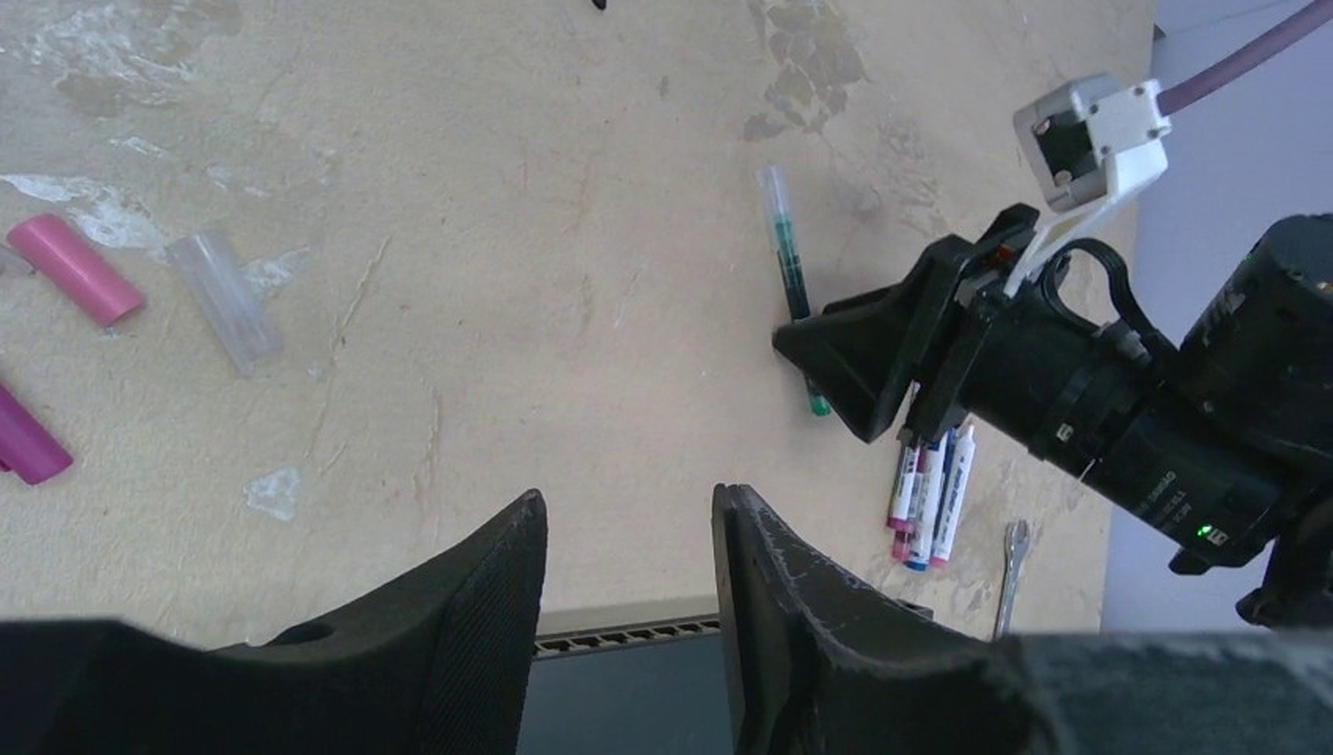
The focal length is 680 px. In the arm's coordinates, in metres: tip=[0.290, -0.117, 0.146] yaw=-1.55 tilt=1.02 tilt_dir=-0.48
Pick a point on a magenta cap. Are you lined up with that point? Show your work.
Magenta cap: at (35, 455)
Spot straight below the gripper: (429, 446)
Offset right in the image ≈ -0.107 m
Offset up in the image ≈ 0.004 m
Image right, in the arm's axes = (cos(yaw), sin(yaw)) = (cos(-1.55), sin(-1.55)) = (0.021, -1.000)
Image up, in the arm's axes = (-sin(yaw), cos(yaw)) = (1.000, 0.021)
Move = offset right × image right + offset up × image up = -0.107 × (0.021, -1.000) + 0.004 × (1.000, 0.021) = (0.002, 0.107) m
Target = tip + move = (0.290, -0.117) + (0.002, 0.107) = (0.292, -0.010) m
Length of the move = √(0.002² + 0.107²) = 0.107 m
Lined up (within 0.02 m)? 0.107 ≥ 0.02, so no
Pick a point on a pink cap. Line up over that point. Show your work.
Pink cap: at (52, 247)
Spot straight below the gripper: (429, 446)
Offset right in the image ≈ -0.105 m
Offset up in the image ≈ 0.059 m
Image right, in the arm's axes = (cos(yaw), sin(yaw)) = (cos(-1.55), sin(-1.55)) = (0.021, -1.000)
Image up, in the arm's axes = (-sin(yaw), cos(yaw)) = (1.000, 0.021)
Move = offset right × image right + offset up × image up = -0.105 × (0.021, -1.000) + 0.059 × (1.000, 0.021) = (0.057, 0.106) m
Target = tip + move = (0.290, -0.117) + (0.057, 0.106) = (0.347, -0.011) m
Length of the move = √(0.057² + 0.106²) = 0.120 m
Lined up to begin with (within 0.02 m)? 0.120 ≥ 0.02, so no
